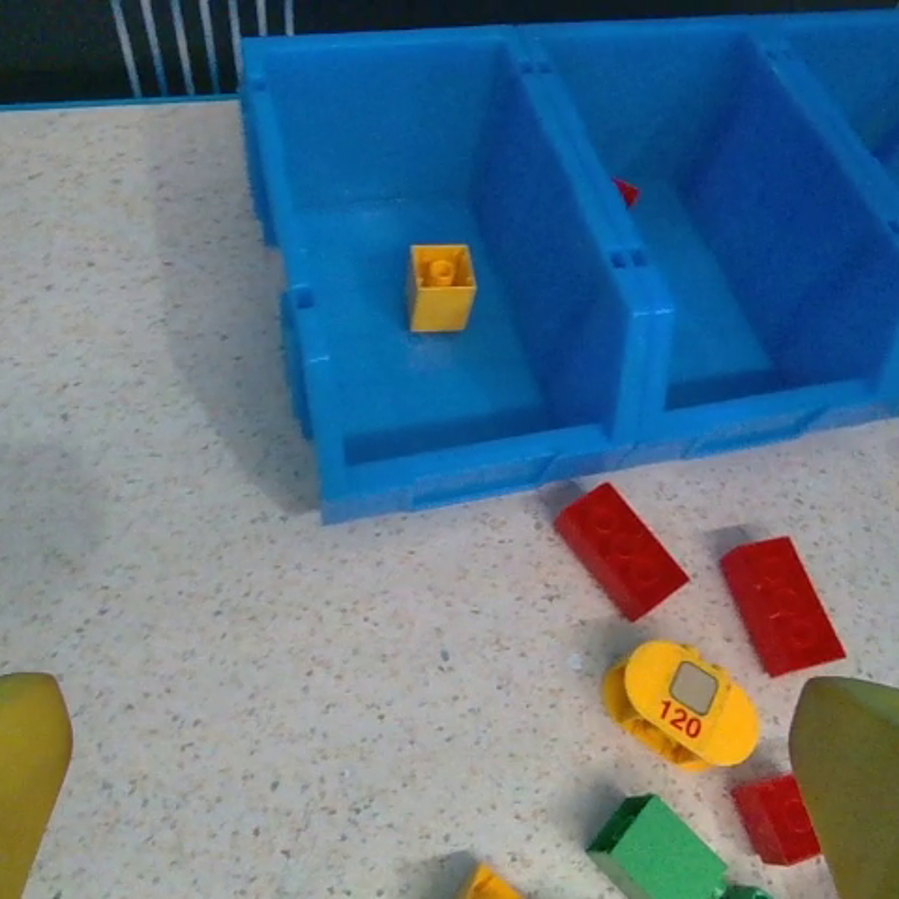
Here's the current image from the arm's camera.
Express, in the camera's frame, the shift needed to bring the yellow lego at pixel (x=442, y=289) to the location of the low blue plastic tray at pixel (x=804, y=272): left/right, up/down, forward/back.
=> right 21.0 cm, up 1.5 cm, forward 1.9 cm
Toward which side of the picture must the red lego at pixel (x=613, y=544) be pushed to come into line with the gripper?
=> left
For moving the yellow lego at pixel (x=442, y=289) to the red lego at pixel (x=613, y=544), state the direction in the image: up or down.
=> down
